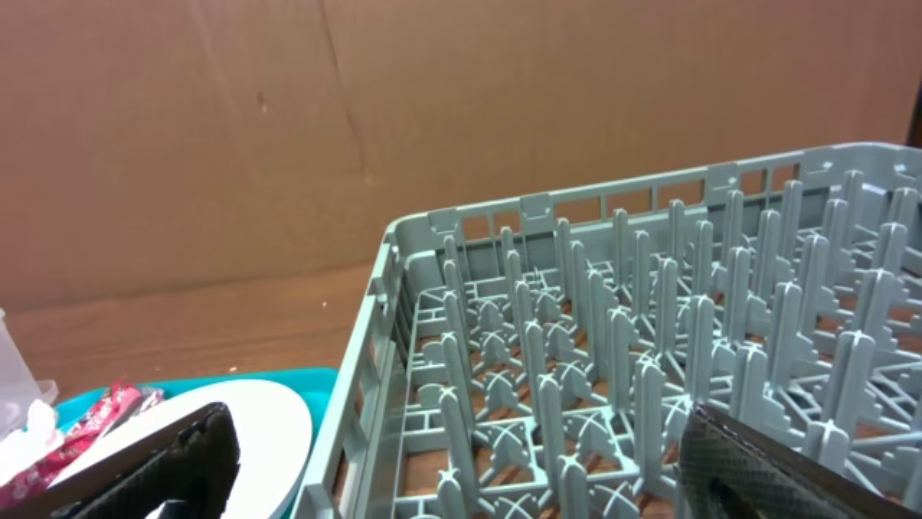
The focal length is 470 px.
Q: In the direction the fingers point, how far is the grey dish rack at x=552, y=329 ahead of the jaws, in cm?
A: The grey dish rack at x=552, y=329 is 25.1 centimeters ahead.
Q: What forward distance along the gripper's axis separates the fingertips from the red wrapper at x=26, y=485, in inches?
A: That'd be 6.2 inches.
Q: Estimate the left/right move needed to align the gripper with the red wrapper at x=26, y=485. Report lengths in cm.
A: I'd say 30.5 centimeters left.
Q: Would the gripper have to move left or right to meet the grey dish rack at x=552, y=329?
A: My answer: right.
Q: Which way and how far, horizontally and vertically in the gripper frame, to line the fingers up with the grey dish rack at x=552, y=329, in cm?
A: It's 7.6 centimeters right and 14.0 centimeters down in the gripper's frame.
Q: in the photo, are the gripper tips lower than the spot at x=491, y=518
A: No.
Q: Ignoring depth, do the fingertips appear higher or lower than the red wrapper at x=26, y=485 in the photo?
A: The fingertips are higher in the photo.
